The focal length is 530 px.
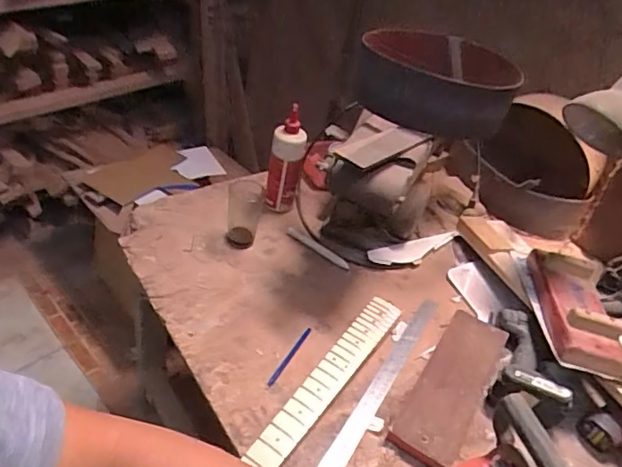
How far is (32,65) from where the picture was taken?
1734 mm

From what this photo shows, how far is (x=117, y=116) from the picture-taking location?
1.88 meters

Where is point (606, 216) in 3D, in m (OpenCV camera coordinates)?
(0.630, -0.037, 1.153)

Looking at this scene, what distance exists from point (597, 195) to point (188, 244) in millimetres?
867

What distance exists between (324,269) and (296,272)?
58mm

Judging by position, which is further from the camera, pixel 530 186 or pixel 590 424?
pixel 530 186

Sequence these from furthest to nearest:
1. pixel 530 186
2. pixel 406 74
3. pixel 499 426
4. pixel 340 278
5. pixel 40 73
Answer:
pixel 40 73
pixel 530 186
pixel 340 278
pixel 406 74
pixel 499 426

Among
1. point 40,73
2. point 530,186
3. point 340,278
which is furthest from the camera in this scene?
point 40,73

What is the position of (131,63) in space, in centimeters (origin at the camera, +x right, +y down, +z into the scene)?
(-65.0, -61.8, 188.3)

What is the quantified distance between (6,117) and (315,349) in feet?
4.46

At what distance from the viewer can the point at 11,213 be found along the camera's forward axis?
6.106 feet

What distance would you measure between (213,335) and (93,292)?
1.03 metres

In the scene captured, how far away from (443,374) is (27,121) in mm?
1541

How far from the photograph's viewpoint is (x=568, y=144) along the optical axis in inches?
45.27

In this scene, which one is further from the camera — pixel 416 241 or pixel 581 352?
pixel 416 241

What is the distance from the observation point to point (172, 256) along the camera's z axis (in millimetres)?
990

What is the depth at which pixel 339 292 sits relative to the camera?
0.98 m

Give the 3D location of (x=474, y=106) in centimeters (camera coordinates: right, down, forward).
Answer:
(28.6, -22.2, 93.3)

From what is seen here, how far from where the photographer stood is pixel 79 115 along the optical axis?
179.2 cm

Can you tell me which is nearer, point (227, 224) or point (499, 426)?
point (499, 426)

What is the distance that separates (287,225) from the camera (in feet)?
3.59

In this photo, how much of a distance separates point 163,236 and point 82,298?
853 millimetres

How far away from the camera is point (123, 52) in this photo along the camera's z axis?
1.91 meters
